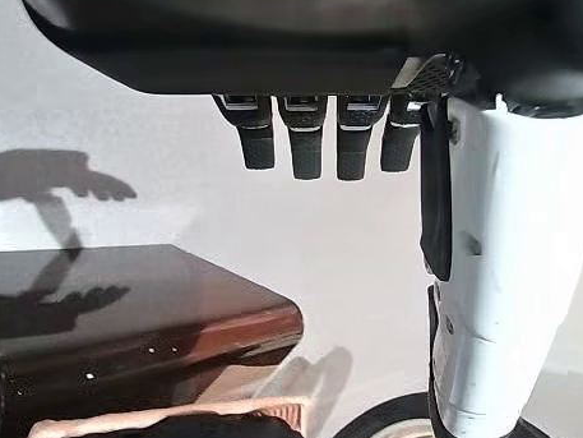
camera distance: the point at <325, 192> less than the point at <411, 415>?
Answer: no
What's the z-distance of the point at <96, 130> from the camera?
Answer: 28.2 inches
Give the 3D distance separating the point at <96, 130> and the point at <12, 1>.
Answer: 8.1 inches
